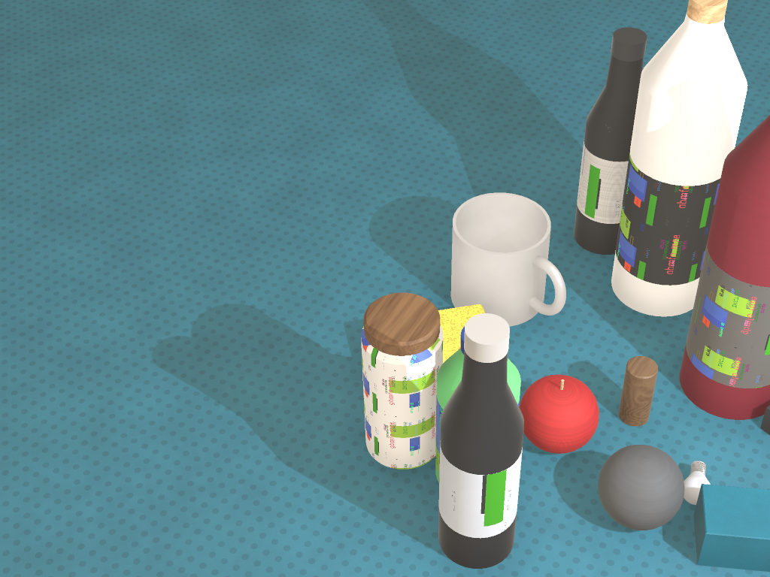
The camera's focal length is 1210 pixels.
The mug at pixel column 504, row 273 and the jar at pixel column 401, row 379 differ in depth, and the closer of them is the jar.
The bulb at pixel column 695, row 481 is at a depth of 96.8 cm.
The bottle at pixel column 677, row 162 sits 102.4 cm from the camera.
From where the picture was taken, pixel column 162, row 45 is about 152.0 cm away.
